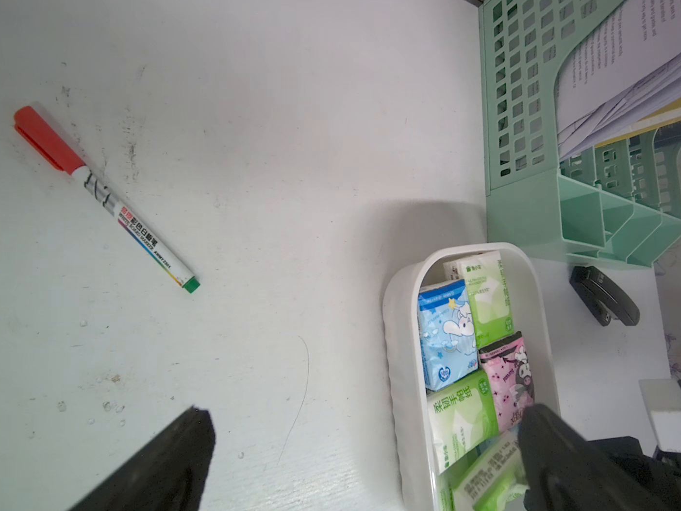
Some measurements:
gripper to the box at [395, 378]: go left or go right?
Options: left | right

right

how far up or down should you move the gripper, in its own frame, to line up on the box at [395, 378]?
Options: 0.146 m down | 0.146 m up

0.146 m down

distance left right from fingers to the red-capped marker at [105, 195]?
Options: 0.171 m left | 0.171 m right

0.171 m left

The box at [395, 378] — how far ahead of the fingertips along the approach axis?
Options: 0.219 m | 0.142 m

0.142 m

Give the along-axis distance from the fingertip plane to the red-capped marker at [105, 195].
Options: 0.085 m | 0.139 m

0.139 m

